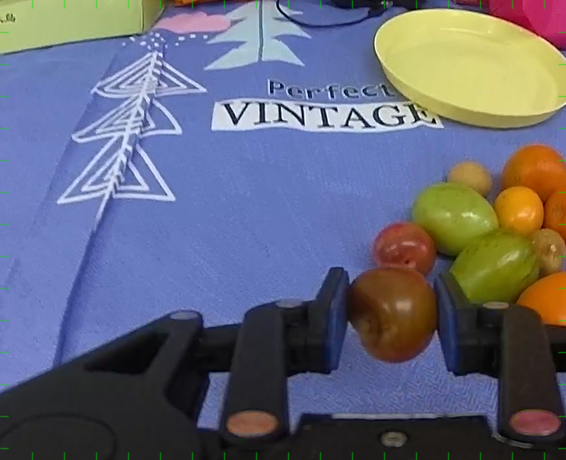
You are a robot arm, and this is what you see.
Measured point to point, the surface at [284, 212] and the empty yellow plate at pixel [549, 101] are 24.9 cm apart.
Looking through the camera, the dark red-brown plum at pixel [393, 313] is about 13.8 cm away.
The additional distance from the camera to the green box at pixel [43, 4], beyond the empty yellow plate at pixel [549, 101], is 7.5 cm.
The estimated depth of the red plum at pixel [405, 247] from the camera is 23.2 cm.
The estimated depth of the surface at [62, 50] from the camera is 44.3 cm.
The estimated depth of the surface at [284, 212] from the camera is 28.5 cm.
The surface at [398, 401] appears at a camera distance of 19.6 cm.
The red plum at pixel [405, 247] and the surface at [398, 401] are 7.6 cm apart.
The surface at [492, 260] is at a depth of 20.8 cm.
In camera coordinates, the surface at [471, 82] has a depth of 37.8 cm.
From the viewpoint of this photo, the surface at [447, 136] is 33.4 cm away.
